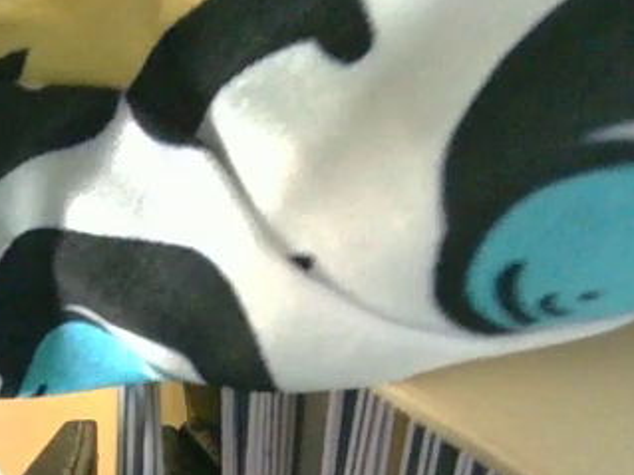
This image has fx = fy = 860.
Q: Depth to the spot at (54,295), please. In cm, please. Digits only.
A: 7.3
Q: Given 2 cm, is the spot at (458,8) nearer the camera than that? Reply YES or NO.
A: NO
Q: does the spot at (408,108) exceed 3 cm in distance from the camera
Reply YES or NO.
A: YES
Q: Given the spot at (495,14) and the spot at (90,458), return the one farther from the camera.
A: spot at (90,458)
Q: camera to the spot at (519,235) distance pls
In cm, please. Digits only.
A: 5.5
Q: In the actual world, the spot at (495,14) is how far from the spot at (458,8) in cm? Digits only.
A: 0.2
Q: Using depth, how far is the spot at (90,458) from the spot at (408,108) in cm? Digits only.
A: 9.4
